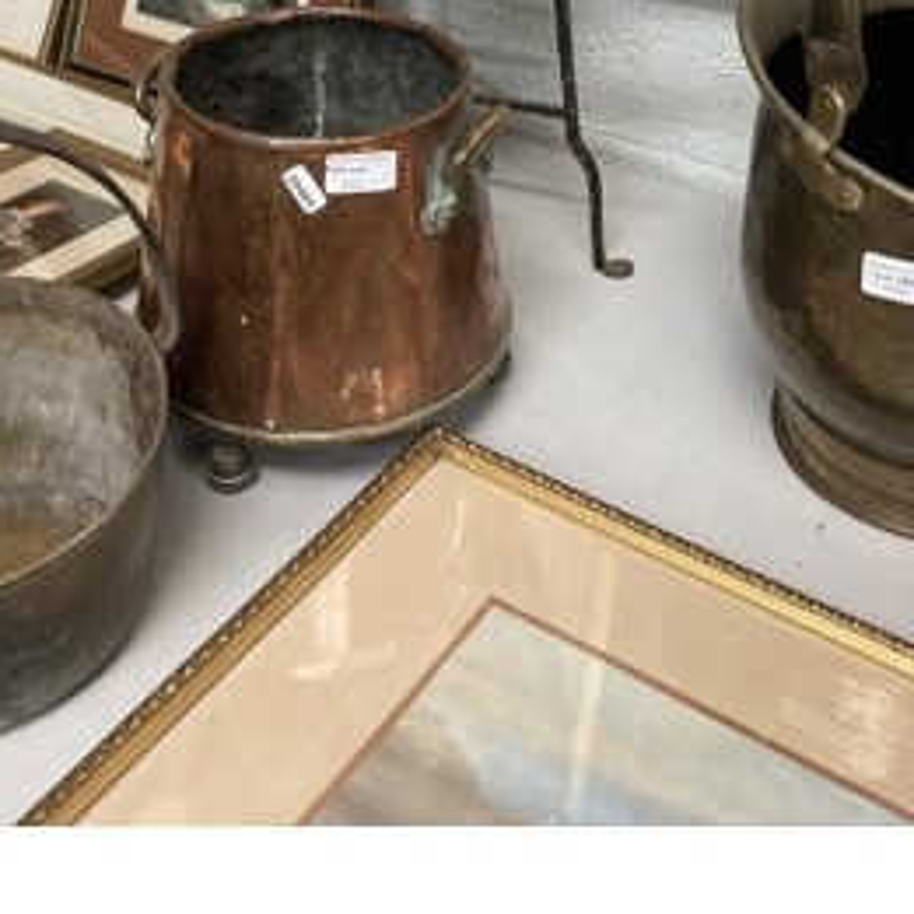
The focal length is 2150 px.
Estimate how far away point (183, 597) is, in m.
1.356
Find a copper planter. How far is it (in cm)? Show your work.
Location: (323, 225)
Endpoints: (299, 12), (351, 439)
Size in the image = √((351 − 299)² + (439 − 12)²) = 430 px
True size ≈ 27.8 cm
Distance from the camera = focal length × true size / size in the image = 2150 × 27.8 / 430 = 139.0 cm
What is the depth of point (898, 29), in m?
1.473
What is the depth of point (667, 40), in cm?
174.5
